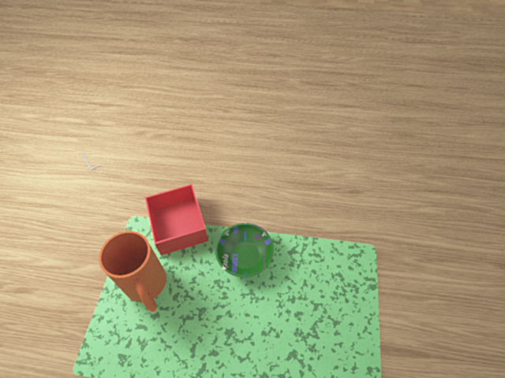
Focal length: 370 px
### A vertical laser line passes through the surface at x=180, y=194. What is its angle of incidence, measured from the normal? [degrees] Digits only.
90

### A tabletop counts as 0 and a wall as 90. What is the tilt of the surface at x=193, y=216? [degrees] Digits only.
0

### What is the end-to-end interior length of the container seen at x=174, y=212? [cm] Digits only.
8.6

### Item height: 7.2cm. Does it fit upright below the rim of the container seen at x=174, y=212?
nope

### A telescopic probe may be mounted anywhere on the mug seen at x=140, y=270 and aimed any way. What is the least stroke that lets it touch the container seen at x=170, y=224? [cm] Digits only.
1.2

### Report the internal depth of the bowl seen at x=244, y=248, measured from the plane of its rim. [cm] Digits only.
2.3

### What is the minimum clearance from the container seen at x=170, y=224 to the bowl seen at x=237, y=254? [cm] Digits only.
2.0

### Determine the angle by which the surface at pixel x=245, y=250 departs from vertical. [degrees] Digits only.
90

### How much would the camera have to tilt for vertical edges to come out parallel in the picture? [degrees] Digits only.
56

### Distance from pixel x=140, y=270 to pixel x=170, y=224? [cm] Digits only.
15.8

